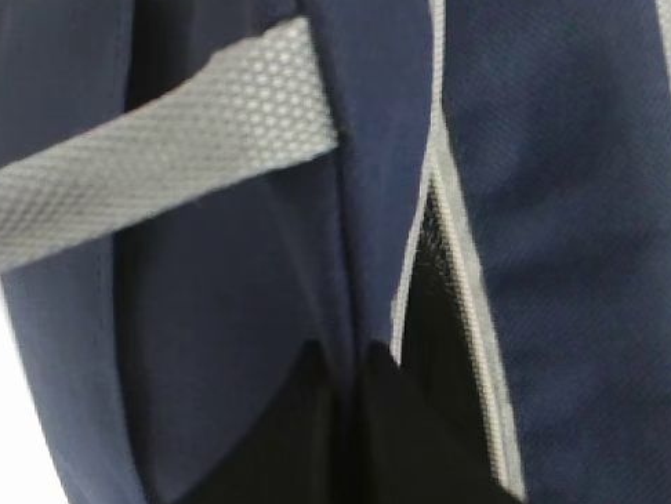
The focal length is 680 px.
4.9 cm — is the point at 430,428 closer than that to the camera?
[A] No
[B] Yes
A
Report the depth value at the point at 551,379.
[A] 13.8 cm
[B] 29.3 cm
A
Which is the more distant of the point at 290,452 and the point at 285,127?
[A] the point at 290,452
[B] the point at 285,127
B
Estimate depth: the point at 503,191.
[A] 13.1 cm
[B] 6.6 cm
A
